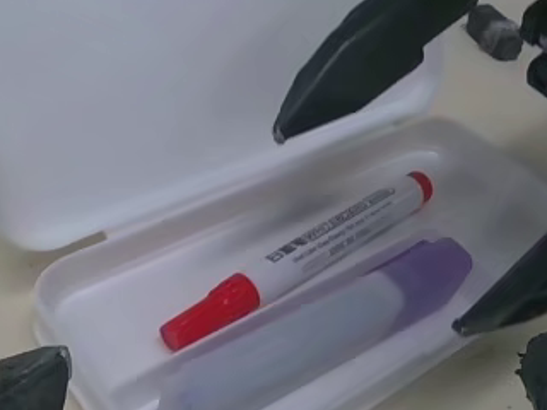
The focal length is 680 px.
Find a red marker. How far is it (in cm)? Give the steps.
Pixel: (298, 260)
Endpoints: (285, 242), (307, 279)
Span in the image = sqrt((307 - 285)**2 + (279 - 242)**2) = 43 px
Real span ~ 1.5 cm
Depth = focal length * real span / span in the image = 680 * 1.5 / 43 = 23.7 cm
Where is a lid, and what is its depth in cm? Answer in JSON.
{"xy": [122, 46], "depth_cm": 20.3}
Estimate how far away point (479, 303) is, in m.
0.154
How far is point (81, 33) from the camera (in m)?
0.194
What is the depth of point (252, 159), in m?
0.256
